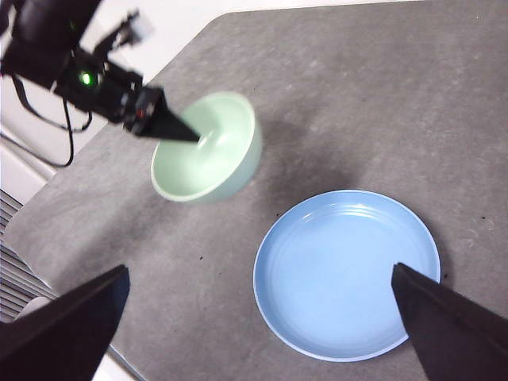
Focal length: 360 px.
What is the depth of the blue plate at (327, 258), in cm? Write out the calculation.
Real span ≈ 19.6 cm
Opposite edges: (300, 352), (385, 197)
Span in the image = √((385 - 300)² + (352 - 197)²) = 177 px
Depth = focal length × real span / span in the image = 360 × 19.6 / 177 = 39.9 cm
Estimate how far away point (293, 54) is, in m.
0.730
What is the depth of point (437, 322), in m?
0.095
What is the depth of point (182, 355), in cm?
41.4
